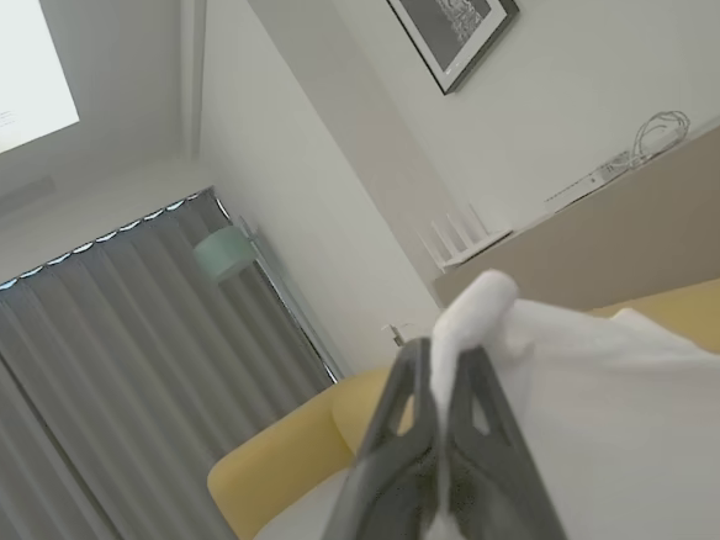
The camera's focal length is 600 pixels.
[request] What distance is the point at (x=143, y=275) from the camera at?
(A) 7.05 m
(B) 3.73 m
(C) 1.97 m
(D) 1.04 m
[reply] B
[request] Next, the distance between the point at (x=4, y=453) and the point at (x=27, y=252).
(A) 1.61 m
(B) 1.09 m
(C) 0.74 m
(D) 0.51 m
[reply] B
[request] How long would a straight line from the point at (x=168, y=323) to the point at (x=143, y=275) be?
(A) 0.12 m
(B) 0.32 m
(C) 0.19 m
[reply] B
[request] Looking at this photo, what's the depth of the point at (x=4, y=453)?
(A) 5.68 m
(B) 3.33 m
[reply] B
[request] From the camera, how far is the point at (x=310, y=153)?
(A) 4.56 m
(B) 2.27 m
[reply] B
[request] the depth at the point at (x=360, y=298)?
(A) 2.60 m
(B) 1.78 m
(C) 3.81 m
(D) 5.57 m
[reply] A
